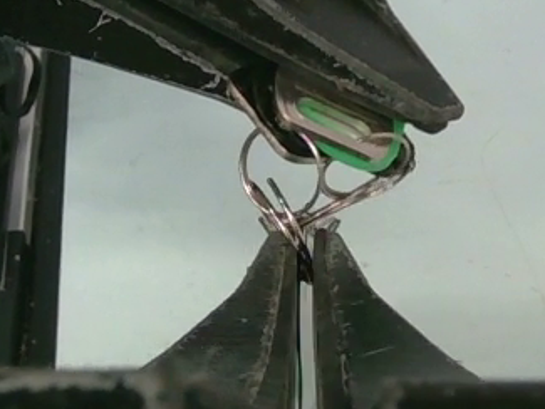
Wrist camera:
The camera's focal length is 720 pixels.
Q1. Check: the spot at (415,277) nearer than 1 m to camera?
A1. yes

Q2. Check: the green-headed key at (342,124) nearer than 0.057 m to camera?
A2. no

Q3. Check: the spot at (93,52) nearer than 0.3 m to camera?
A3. yes

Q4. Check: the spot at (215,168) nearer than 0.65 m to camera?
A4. yes

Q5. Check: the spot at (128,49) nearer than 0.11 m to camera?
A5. no

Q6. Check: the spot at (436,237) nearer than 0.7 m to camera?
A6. yes

